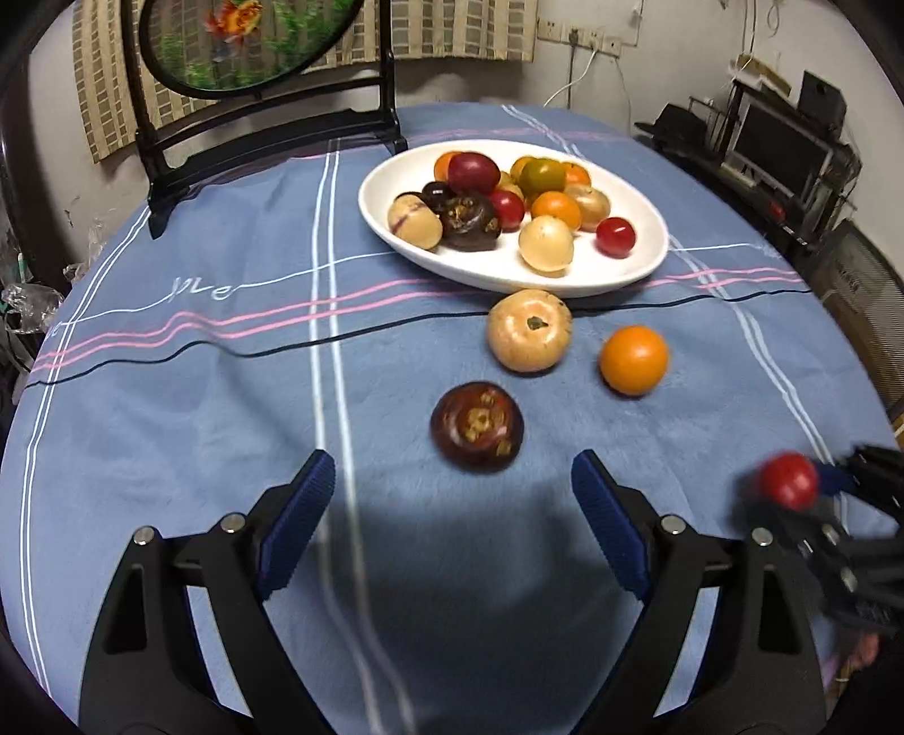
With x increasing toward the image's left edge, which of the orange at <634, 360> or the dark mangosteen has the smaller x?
the orange
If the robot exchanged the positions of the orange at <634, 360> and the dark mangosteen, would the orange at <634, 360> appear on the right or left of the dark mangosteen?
left
